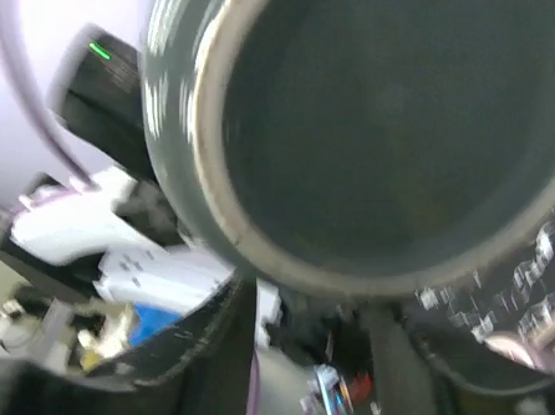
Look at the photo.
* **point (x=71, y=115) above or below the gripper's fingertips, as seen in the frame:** above
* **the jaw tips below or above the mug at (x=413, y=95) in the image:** below
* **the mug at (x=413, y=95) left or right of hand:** right
